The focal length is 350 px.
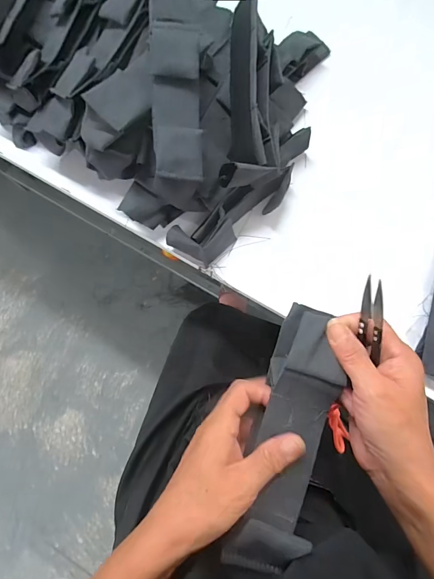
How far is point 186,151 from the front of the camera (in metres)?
0.335

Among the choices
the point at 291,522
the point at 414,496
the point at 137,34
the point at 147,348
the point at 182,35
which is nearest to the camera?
the point at 414,496

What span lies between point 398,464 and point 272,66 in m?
0.371

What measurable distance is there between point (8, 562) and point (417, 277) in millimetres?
1487

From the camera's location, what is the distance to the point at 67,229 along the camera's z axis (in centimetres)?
128.9

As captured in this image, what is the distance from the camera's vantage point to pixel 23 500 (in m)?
1.166

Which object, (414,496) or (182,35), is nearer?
(414,496)

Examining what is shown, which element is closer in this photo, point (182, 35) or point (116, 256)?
point (182, 35)

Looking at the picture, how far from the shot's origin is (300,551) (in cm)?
21.9

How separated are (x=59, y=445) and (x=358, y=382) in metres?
1.218

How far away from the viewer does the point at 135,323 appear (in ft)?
4.022

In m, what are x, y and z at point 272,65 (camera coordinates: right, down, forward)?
(0.057, -0.229, 0.362)

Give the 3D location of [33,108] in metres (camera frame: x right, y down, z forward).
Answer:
(-0.222, -0.218, 0.427)

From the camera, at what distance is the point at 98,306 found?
1257 mm

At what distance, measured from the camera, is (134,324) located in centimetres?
122.5

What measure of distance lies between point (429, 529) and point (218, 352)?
0.350 metres

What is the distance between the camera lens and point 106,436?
116.6 cm

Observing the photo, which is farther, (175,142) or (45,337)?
(45,337)

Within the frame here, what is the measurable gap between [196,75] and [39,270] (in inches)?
45.63

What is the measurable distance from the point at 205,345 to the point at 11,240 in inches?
43.19

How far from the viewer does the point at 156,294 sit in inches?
48.16

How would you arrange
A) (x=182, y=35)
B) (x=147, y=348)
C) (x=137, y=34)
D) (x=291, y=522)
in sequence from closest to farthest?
(x=291, y=522) < (x=182, y=35) < (x=137, y=34) < (x=147, y=348)

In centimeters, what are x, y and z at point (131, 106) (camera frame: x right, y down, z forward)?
(-8.3, -17.7, 34.2)
